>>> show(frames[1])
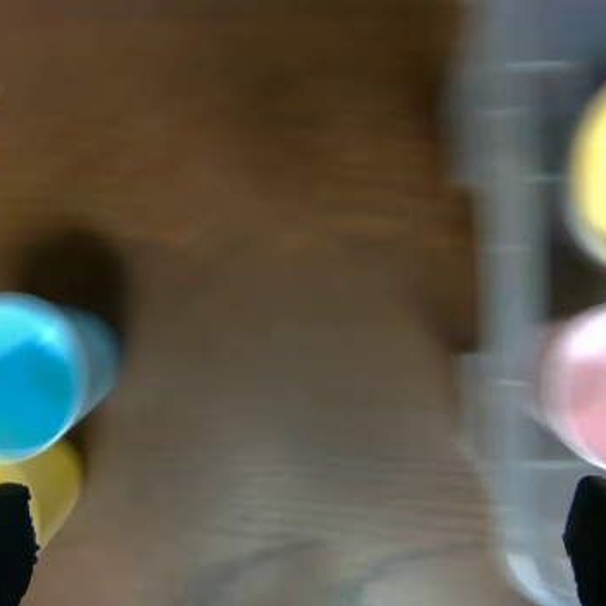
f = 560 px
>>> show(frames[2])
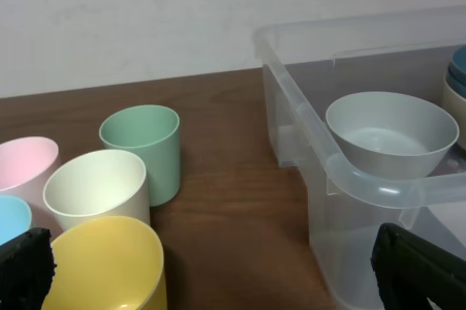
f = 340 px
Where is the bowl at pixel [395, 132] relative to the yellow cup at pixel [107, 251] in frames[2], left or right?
Right.
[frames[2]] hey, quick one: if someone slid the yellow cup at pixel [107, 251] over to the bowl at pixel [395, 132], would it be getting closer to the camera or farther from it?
Farther.
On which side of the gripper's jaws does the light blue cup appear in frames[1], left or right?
Left.
